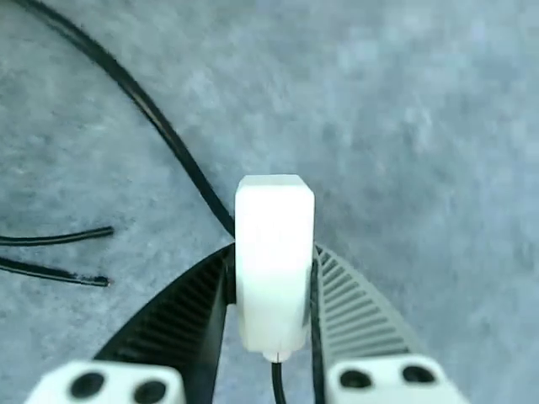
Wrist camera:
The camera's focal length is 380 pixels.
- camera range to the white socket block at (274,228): 0.102 m
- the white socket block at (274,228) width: 0.021 m
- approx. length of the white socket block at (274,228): 0.058 m
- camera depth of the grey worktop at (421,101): 0.123 m
